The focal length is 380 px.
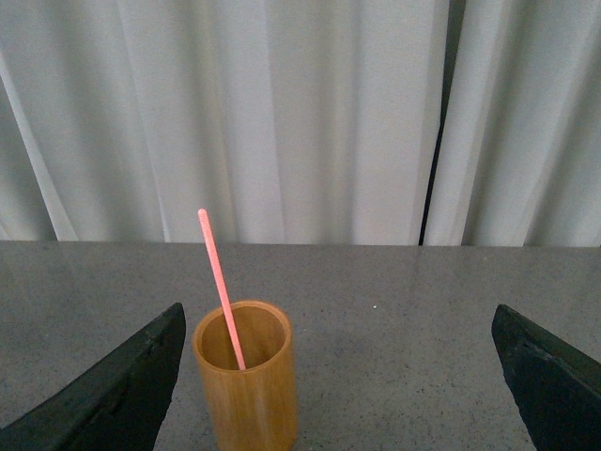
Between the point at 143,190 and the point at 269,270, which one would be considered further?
the point at 143,190

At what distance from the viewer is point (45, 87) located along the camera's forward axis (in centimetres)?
54.1

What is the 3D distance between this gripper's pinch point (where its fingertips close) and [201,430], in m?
0.330

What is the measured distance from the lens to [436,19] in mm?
463

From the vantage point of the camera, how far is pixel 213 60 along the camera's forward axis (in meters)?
0.542

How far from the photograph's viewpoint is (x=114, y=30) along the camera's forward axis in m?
0.521

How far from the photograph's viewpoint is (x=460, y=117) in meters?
0.523

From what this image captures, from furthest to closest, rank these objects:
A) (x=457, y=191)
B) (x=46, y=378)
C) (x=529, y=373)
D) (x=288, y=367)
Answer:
(x=457, y=191) > (x=46, y=378) > (x=288, y=367) > (x=529, y=373)

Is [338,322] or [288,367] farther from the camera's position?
[338,322]

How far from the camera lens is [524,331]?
3.41 inches

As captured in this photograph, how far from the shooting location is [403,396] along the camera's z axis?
39.1cm

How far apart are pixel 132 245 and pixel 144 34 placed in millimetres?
343

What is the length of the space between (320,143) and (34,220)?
54.0cm

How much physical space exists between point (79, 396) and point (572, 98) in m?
0.638

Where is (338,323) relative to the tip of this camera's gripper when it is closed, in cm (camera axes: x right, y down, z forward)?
(4.1, 9.8, 38.5)

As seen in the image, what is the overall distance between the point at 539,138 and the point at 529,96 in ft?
0.209

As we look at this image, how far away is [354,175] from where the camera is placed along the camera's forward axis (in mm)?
600

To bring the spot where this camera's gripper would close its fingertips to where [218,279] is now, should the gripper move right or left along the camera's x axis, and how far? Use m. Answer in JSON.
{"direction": "left", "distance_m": 0.077}

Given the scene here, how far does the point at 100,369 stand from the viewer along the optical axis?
0.239 feet

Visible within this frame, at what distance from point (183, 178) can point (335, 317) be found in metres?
0.330

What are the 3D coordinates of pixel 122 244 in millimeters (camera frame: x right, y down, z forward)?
(-317, 26, 662)

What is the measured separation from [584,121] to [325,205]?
407mm

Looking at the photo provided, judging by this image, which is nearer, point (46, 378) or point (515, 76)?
point (46, 378)

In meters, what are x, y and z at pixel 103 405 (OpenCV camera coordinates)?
(-0.035, 0.031, 0.065)

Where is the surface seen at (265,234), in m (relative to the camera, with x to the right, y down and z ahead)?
(-0.062, 0.007, 0.657)

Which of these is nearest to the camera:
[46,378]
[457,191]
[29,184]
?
[46,378]

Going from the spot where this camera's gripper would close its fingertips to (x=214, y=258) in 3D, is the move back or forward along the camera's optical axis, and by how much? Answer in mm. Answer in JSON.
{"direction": "forward", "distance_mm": 214}
